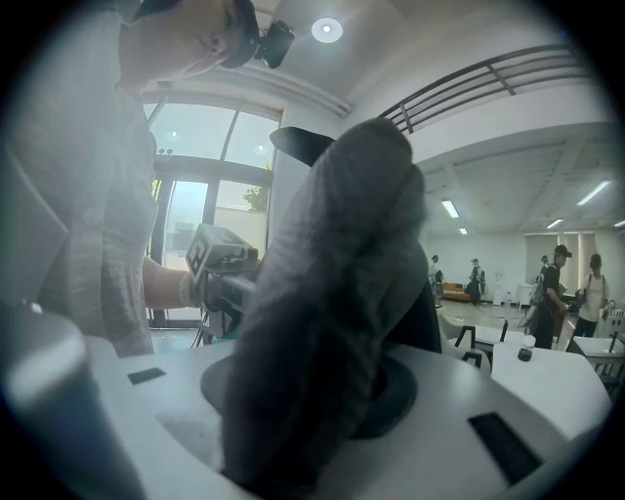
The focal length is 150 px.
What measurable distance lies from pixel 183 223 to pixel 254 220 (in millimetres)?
1150

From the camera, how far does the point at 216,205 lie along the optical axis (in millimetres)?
2064

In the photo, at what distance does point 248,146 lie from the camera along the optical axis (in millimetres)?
2262

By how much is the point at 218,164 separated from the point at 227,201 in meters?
0.679

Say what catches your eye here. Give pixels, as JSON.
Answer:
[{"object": "fabric", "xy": [332, 292]}]

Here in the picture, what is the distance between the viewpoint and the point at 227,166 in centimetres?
208.3

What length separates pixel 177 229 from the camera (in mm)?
1754

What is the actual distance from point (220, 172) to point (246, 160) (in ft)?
1.720

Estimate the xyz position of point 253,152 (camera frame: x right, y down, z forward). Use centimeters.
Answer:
(-111.5, -185.0, 232.2)

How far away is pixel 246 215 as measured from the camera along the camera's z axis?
7.631 ft

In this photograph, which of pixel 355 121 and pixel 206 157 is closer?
pixel 206 157

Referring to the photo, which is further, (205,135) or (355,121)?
(355,121)

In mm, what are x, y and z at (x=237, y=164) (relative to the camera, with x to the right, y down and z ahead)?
(-1315, -1528, 2176)

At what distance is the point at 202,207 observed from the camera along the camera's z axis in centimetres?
194.4

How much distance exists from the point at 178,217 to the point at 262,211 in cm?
137.5

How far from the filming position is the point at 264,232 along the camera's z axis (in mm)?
2479

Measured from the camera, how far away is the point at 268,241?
7.905 ft
